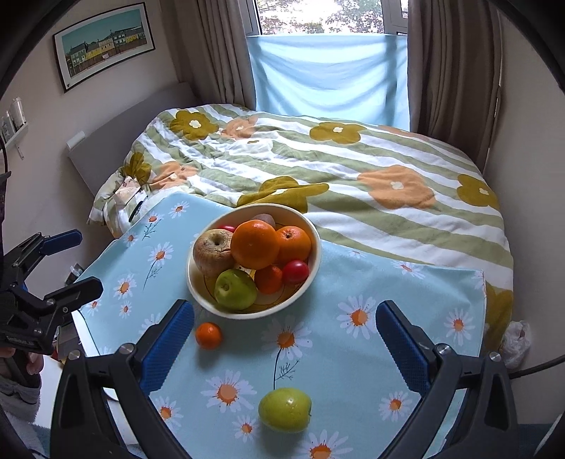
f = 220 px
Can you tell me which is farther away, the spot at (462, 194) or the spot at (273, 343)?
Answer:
the spot at (462, 194)
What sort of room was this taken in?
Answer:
It was taken in a bedroom, with a bed beneath a window.
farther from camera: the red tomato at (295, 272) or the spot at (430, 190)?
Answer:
the spot at (430, 190)
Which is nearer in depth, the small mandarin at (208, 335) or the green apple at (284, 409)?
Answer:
the green apple
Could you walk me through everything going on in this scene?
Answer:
A bowl of mixed fruit sits on a table covered with a light blue daisy-print cloth, with a small orange-red fruit and a green fruit lying outside the bowl. Behind it is a bed with a striped, flowered quilt, below a window with grey-brown curtains and a blue cloth across its lower part. Black robotic arms or grippers with blue pads reach in from the edges, and a framed picture hangs on the left wall.
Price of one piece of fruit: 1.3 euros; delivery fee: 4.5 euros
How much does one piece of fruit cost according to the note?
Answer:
1.3 euros
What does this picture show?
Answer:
It shows black grippers with blue pads around a table holding a bowl of colourful fruit, with a bed and a window behind.
